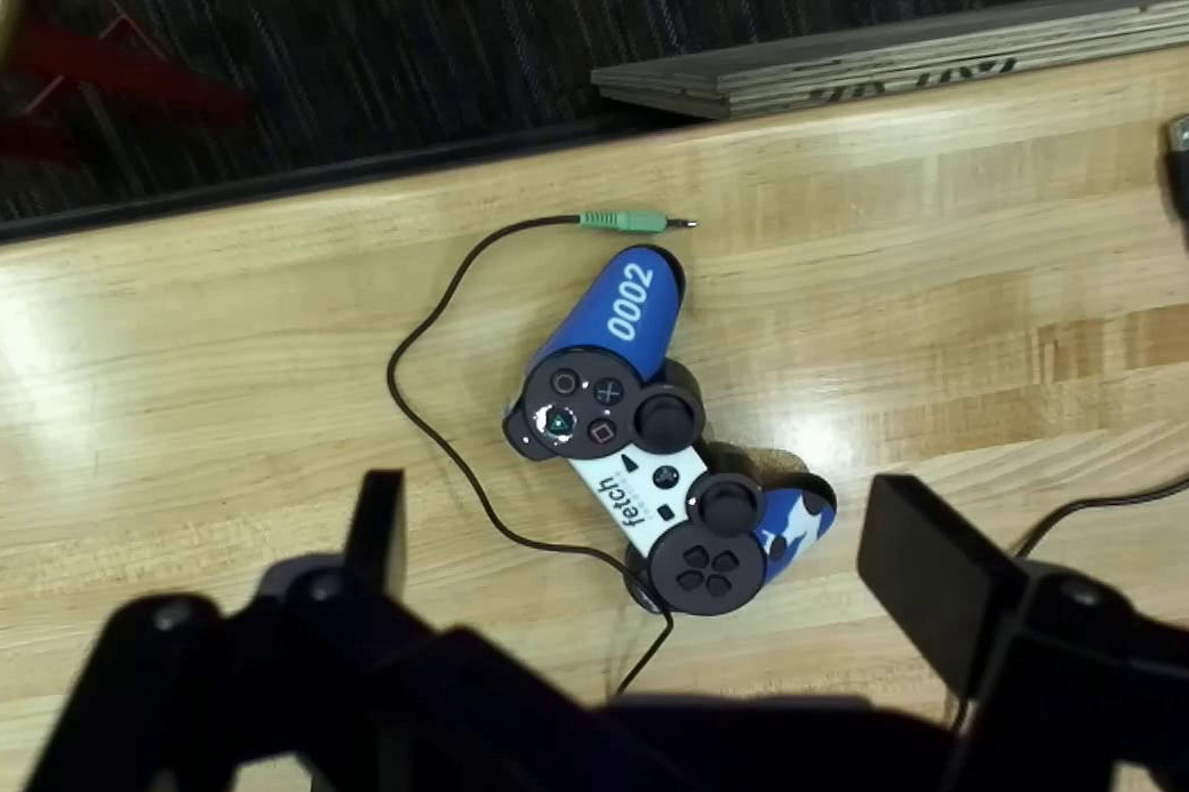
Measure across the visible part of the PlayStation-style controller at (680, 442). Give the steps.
True size ≈ 14.0 cm
Opposite edges: (564, 321), (793, 559)
Size in the image = √((793 − 564)² + (559 − 321)²) = 330 px
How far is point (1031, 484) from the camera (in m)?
0.385
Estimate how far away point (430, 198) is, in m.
0.342
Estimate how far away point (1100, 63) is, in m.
0.331
